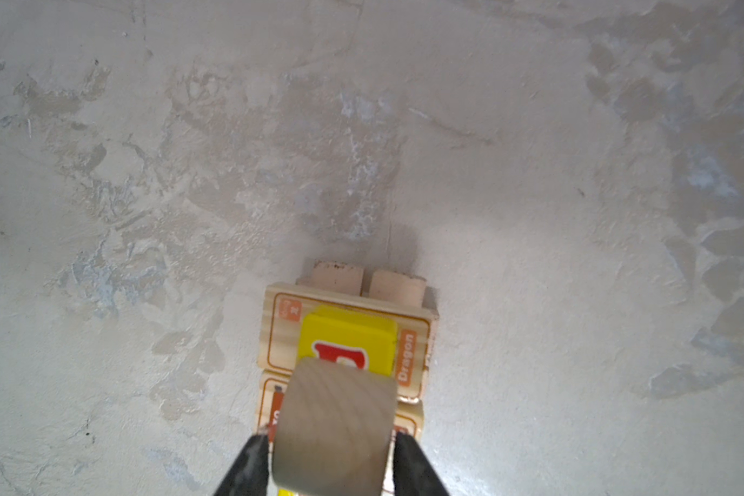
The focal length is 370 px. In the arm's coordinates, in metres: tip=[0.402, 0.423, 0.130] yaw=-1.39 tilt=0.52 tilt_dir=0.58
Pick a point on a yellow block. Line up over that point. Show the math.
Yellow block: at (346, 331)
Spot straight below the gripper: (327, 462)
Gap right in the image ≈ 0.002 m
Gap up in the image ≈ 0.029 m
Image right, in the arm's axes = (cos(yaw), sin(yaw)) = (cos(-1.39), sin(-1.39)) = (0.180, -0.984)
Image up, in the arm's axes = (-sin(yaw), cos(yaw)) = (0.984, 0.180)
Move = gap right × image right + gap up × image up = 0.002 × (0.180, -0.984) + 0.029 × (0.984, 0.180) = (0.029, 0.003) m
New position = tip + move = (0.402, 0.423) + (0.029, 0.003) = (0.431, 0.426) m
Distance to move = √(0.029² + 0.003²) = 0.029 m
Lined up already (within 0.02 m)? 0.029 ≥ 0.02, so no
